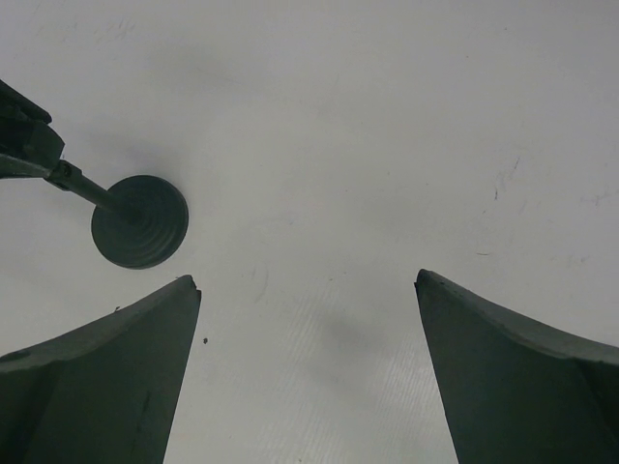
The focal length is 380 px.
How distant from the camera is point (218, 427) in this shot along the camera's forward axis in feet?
1.25

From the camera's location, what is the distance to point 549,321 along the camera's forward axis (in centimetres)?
36.6

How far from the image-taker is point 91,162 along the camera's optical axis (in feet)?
1.56

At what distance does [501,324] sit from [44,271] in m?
0.51

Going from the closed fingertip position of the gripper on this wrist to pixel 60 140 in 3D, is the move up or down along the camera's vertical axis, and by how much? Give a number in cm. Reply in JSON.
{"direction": "up", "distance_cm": 8.7}

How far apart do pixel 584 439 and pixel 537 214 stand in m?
0.39

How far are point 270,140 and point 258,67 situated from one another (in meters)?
0.11

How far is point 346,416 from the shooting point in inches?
14.48

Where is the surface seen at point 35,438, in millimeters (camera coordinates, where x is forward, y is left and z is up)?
(63, 47, -34)

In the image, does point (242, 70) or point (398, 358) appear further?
point (242, 70)

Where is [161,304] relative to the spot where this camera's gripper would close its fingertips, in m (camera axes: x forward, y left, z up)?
(-0.036, 0.044, -0.003)

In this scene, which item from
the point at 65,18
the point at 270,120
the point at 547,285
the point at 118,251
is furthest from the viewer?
the point at 65,18

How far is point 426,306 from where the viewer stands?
5.45 inches

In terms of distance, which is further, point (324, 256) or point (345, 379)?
point (324, 256)

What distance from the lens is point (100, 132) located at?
484mm

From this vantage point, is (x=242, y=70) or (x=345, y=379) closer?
(x=345, y=379)

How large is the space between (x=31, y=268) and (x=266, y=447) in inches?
13.66

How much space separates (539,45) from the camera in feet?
1.44

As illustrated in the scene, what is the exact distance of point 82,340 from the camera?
0.09 m

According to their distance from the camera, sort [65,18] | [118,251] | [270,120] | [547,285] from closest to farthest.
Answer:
[547,285]
[118,251]
[270,120]
[65,18]

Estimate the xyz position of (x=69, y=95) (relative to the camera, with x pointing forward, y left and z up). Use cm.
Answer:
(50.5, 32.7, 19.2)

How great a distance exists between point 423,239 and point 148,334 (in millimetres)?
340

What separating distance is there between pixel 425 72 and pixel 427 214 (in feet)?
0.58

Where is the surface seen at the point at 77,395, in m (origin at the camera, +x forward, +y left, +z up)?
(0.073, 0.046, -0.031)

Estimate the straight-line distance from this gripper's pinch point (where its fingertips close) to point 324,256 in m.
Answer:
0.26

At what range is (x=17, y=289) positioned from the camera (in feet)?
1.46

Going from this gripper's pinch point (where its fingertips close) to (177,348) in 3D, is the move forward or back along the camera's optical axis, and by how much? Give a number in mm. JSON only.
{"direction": "back", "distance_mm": 24}
